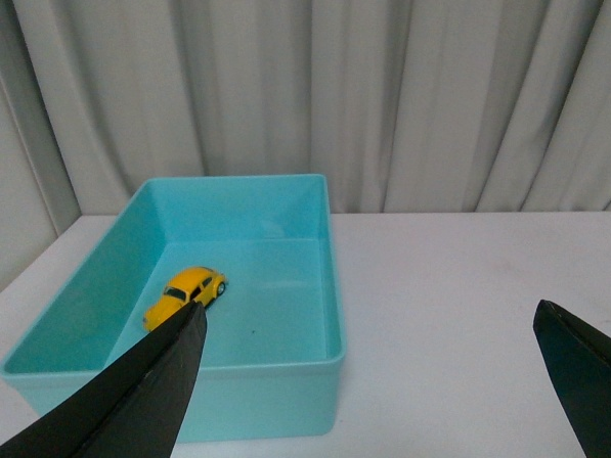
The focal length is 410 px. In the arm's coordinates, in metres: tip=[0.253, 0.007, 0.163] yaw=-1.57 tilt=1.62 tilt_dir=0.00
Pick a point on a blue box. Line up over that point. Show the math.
Blue box: pixel (334, 285)
Going straight down, the gripper lands: below the picture
Offset right in the picture ≈ 0.001 m
Offset up in the picture ≈ 0.207 m
Picture right, in the arm's axes = (cos(yaw), sin(yaw)) = (cos(-1.57), sin(-1.57)) = (0.001, -1.000)
Picture up, in the arm's axes = (-sin(yaw), cos(yaw)) = (1.000, 0.001)
Move = offset right * picture right + offset up * picture up = 0.001 * (0.001, -1.000) + 0.207 * (1.000, 0.001) = (0.207, -0.001) m
Goal = tip + move = (0.253, 0.007) + (0.207, -0.001) = (0.460, 0.006) m
Distance to move = sqrt(0.207^2 + (-0.001)^2) = 0.207 m
Lined up already (within 0.02 m)? 0.207 >= 0.02, so no
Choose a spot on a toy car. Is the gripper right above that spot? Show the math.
Toy car: pixel (184, 291)
Going straight down, the gripper lands: below the picture
Offset right in the picture ≈ -0.154 m
Offset up in the picture ≈ 0.270 m
Picture right, in the arm's axes = (cos(yaw), sin(yaw)) = (cos(-1.57), sin(-1.57)) = (0.001, -1.000)
Picture up, in the arm's axes = (-sin(yaw), cos(yaw)) = (1.000, 0.001)
Move = offset right * picture right + offset up * picture up = -0.154 * (0.001, -1.000) + 0.270 * (1.000, 0.001) = (0.270, 0.154) m
Goal = tip + move = (0.253, 0.007) + (0.270, 0.154) = (0.523, 0.161) m
Distance to move = sqrt(0.270^2 + 0.154^2) = 0.311 m
Lined up (within 0.02 m)? 0.311 >= 0.02, so no
